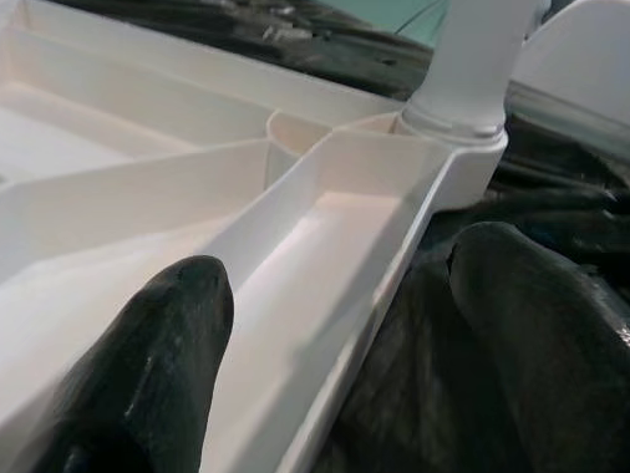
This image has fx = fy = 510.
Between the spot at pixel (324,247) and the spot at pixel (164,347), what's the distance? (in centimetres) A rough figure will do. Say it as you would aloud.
Fifteen centimetres
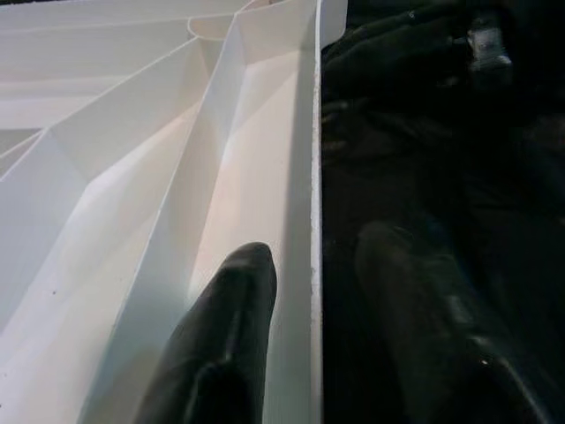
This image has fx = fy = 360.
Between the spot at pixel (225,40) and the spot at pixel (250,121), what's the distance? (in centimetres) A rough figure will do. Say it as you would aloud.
Five centimetres
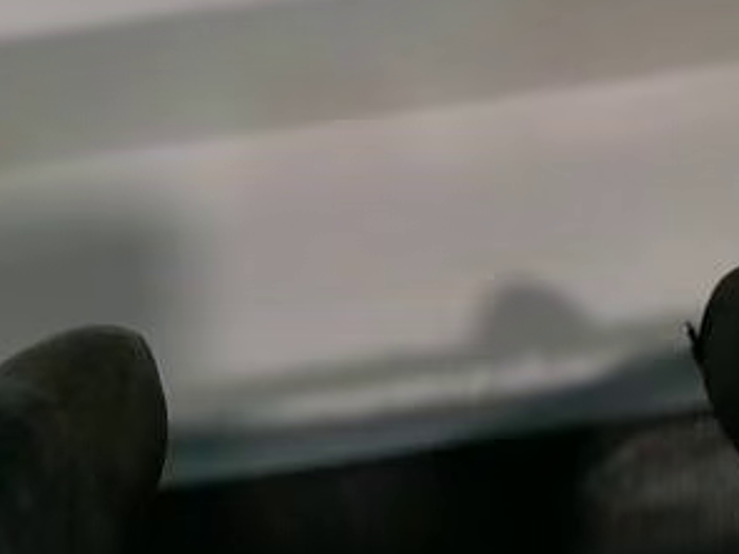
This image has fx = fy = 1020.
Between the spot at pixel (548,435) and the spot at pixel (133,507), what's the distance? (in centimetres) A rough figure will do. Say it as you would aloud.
Six centimetres
